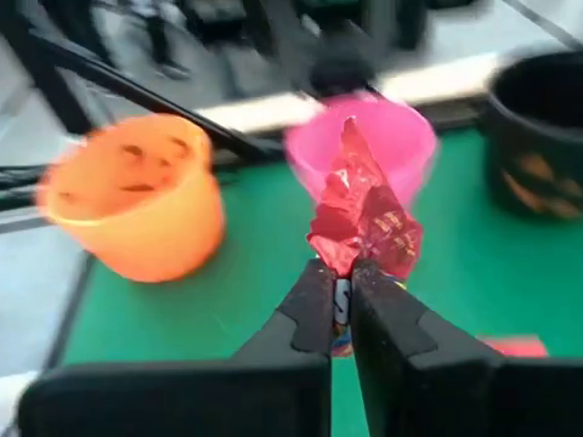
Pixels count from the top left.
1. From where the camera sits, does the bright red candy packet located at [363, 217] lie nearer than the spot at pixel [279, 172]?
yes
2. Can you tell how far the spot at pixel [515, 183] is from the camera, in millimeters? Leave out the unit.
417
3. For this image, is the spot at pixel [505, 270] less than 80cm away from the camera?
yes
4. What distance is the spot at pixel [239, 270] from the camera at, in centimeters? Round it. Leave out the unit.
47
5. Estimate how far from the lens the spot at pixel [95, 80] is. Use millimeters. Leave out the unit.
488
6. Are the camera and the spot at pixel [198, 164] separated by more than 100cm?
no
